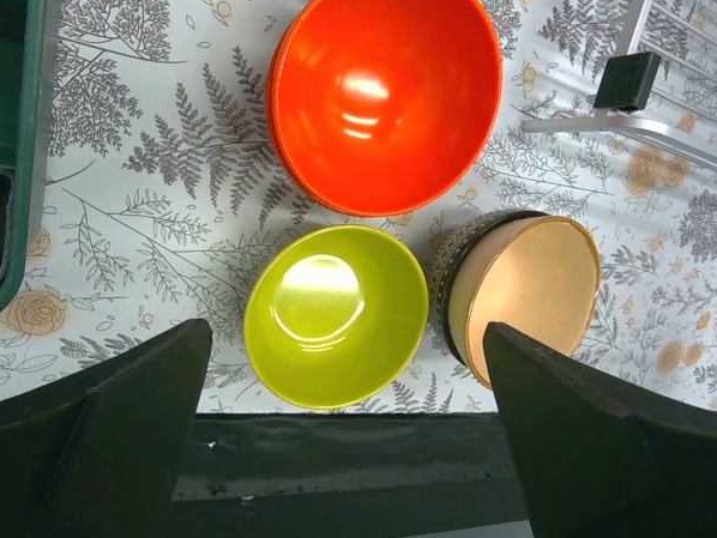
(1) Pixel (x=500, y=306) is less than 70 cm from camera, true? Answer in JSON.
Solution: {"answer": true}
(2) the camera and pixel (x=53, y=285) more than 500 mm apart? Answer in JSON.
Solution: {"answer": false}
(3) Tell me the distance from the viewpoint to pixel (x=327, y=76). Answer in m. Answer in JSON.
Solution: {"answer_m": 0.227}
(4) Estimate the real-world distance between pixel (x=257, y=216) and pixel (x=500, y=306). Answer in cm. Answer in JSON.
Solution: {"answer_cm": 18.5}
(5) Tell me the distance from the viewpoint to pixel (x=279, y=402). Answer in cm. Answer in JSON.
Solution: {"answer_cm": 32.7}
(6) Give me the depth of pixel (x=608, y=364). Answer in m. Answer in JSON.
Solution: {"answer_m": 0.462}
